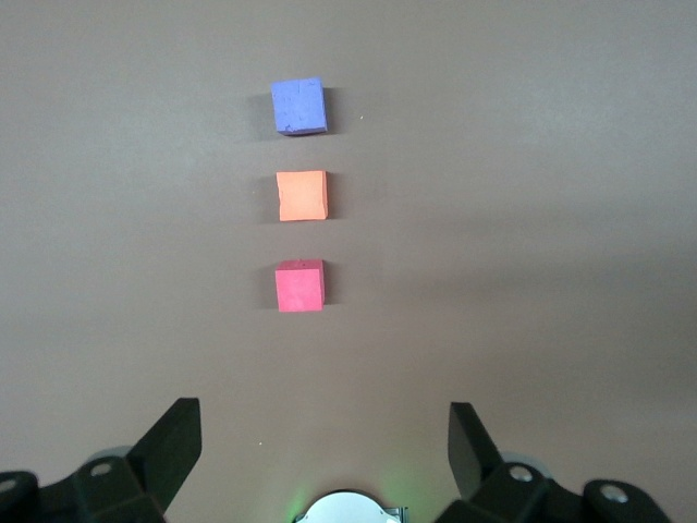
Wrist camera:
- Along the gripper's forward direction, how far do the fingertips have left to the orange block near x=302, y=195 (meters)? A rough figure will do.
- 0.39 meters
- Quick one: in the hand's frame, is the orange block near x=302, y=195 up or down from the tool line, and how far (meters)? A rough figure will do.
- up: 0.12 meters
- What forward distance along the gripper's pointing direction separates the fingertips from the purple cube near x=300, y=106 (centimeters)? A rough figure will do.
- 37 centimeters
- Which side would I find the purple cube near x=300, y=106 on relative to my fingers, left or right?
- left
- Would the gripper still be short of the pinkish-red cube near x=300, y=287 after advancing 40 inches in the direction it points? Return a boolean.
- false
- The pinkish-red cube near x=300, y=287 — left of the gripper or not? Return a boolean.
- true
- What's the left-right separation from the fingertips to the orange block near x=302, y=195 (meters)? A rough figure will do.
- left: 0.05 meters
